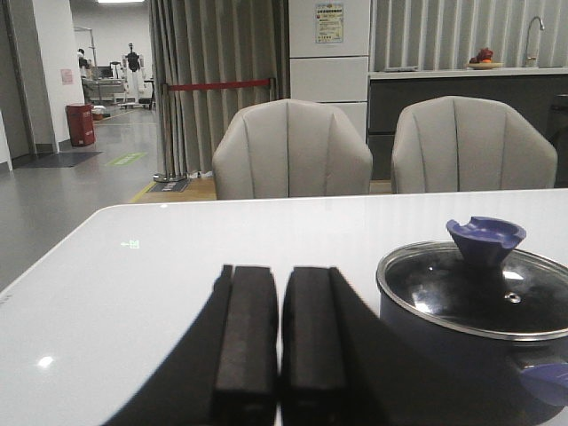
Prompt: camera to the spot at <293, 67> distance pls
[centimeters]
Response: 266.2 centimeters.

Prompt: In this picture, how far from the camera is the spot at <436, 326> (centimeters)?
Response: 32.3 centimeters.

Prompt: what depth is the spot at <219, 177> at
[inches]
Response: 46.4 inches.

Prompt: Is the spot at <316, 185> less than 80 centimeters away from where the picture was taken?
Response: No.

